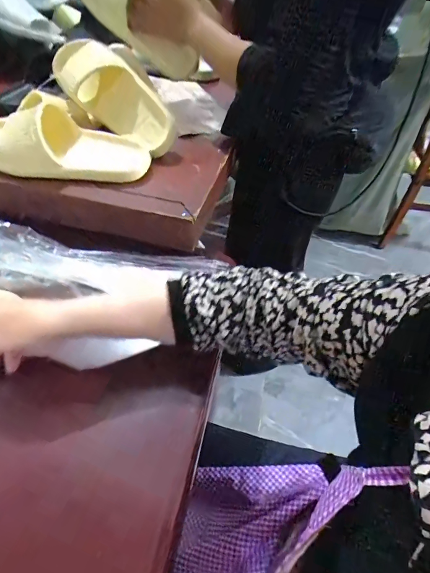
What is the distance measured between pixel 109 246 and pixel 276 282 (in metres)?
0.338

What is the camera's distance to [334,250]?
1722mm

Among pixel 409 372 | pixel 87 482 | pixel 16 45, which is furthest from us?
pixel 16 45

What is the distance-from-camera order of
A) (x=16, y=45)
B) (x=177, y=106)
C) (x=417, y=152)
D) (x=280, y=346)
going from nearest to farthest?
(x=280, y=346)
(x=177, y=106)
(x=16, y=45)
(x=417, y=152)

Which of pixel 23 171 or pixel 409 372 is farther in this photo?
pixel 23 171

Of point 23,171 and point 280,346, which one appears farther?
point 23,171

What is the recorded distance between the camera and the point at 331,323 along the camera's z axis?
0.287 m

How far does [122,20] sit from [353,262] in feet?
4.902

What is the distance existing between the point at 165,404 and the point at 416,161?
1946 mm

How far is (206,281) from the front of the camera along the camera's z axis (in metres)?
0.374

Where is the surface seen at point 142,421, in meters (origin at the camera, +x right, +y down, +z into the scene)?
(-0.104, 0.194, 0.498)

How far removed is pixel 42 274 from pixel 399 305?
0.466m

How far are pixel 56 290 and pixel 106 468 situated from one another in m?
0.254

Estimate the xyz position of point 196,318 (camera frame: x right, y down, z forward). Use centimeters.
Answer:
(-1.9, 3.3, 36.4)

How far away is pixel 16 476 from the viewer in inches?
16.25

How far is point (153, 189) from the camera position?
529 mm

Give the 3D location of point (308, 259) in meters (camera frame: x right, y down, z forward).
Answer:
(0.465, -0.134, 1.732)

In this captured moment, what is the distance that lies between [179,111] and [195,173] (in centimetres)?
21.3

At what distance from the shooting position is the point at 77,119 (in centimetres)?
65.8

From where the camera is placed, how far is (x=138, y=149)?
0.540 meters

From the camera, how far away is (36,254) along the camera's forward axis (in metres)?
0.531

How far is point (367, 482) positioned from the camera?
251mm

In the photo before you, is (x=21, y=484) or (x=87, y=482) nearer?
(x=21, y=484)
